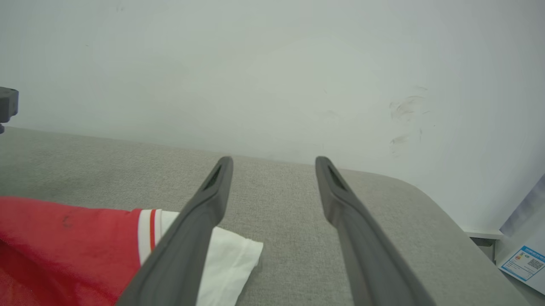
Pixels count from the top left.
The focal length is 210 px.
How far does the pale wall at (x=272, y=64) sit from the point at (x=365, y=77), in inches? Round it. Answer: ~9 in
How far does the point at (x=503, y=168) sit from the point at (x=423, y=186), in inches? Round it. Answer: ~10 in
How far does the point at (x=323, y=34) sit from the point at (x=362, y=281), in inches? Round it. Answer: ~21 in
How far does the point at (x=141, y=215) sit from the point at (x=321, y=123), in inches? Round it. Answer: ~19 in
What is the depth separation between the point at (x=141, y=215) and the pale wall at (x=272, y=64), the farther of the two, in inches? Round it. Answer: ~13 in
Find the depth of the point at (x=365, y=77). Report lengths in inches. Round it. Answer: ~21 in
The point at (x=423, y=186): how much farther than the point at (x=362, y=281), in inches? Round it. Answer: ~24 in
